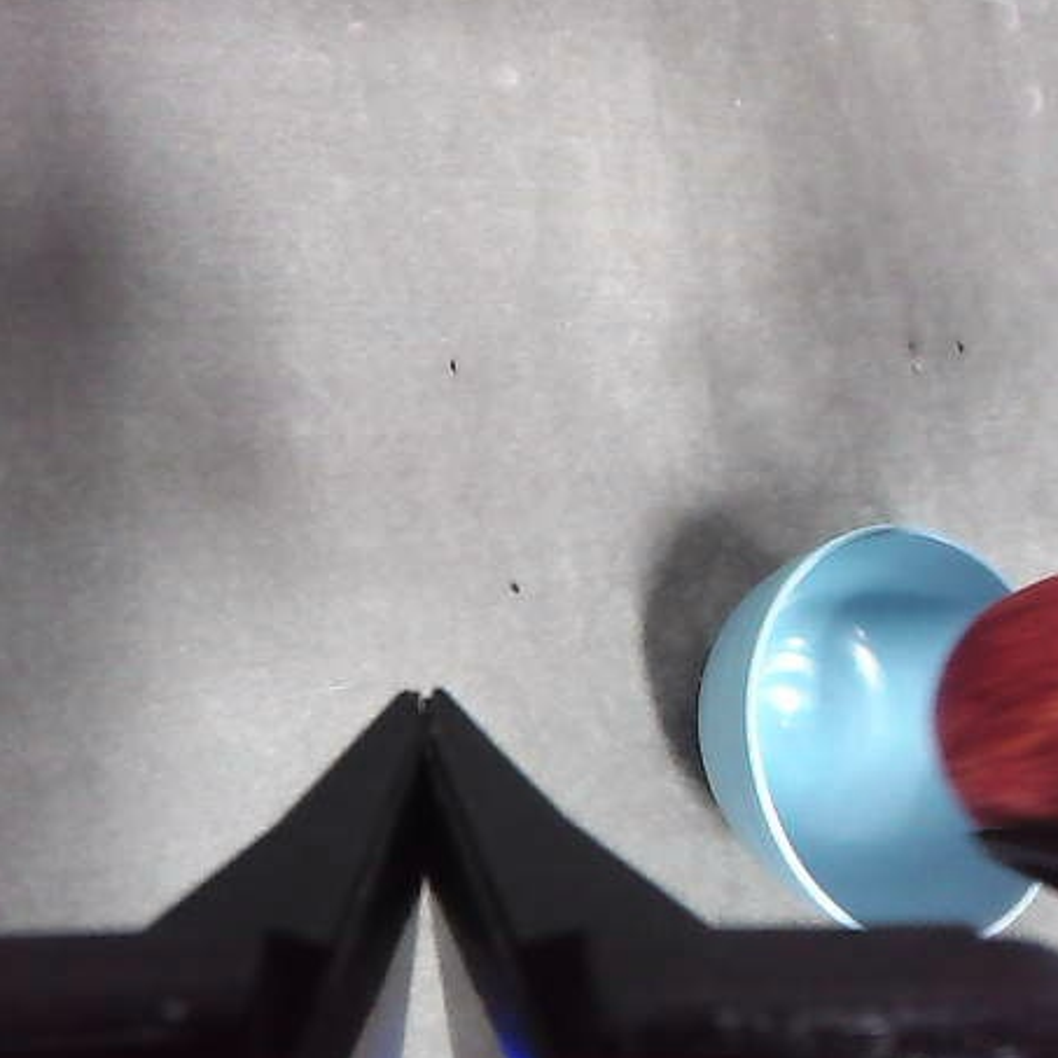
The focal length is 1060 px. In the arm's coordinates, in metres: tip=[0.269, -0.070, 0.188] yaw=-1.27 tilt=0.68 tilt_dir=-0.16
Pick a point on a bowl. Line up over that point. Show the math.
Bowl: pixel (837, 732)
Going straight down, the gripper lands at: (204, 771)
Offset right in the image: about 0.212 m
Offset up in the image: about 0.012 m
Image right, in the arm's axes = (cos(yaw), sin(yaw)) = (cos(-1.27), sin(-1.27)) = (0.296, -0.955)
Image up, in the arm's axes = (-sin(yaw), cos(yaw)) = (0.955, 0.296)
Move = offset right * image right + offset up * image up = 0.212 * (0.296, -0.955) + 0.012 * (0.955, 0.296) = (0.074, -0.199) m
Target = tip + move = (0.269, -0.070) + (0.074, -0.199) = (0.343, -0.269) m
Length of the move = sqrt(0.074^2 + (-0.199)^2) = 0.212 m
Lined up before moving (within 0.02 m)? 0.212 >= 0.02, so no
